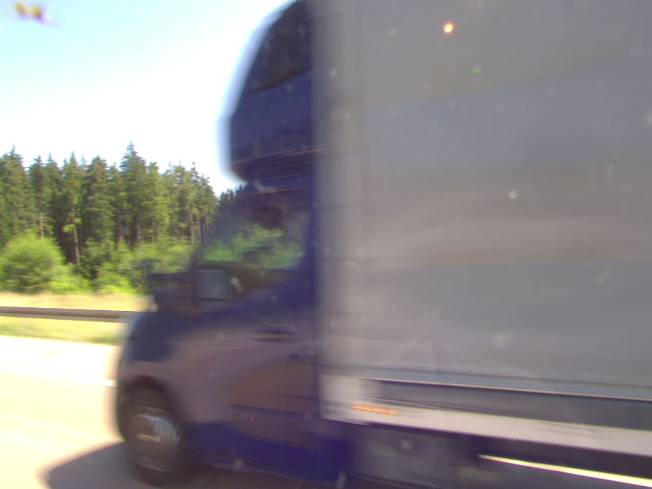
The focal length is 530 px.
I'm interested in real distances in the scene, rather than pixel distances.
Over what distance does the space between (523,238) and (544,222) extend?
0.10 metres

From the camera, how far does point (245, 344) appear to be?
334 centimetres

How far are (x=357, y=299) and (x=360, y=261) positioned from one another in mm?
208

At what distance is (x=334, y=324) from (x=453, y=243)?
0.83 metres

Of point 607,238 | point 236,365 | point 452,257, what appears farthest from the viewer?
point 236,365

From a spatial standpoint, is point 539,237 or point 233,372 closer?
point 539,237

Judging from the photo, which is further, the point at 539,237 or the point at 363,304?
the point at 363,304

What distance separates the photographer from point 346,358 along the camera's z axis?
9.55 feet

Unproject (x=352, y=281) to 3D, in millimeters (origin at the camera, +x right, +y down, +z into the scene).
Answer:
(152, 198, 2951)

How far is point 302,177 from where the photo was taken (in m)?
3.15

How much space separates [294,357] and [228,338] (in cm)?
51

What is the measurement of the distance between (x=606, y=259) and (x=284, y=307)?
5.37 feet

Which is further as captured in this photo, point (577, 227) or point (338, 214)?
point (338, 214)

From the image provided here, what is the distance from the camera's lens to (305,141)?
322 cm

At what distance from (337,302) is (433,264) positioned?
0.62m

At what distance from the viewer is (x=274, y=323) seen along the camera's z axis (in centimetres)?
303

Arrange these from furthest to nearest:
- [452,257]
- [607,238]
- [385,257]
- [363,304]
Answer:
1. [385,257]
2. [363,304]
3. [452,257]
4. [607,238]

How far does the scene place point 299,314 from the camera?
311cm

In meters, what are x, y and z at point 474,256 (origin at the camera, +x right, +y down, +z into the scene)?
(0.73, 0.06, 2.62)

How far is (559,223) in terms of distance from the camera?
2.21 meters

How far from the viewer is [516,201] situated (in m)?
2.33

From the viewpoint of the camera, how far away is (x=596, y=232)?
7.02ft

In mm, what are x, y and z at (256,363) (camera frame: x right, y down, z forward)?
(-432, 710, 3225)
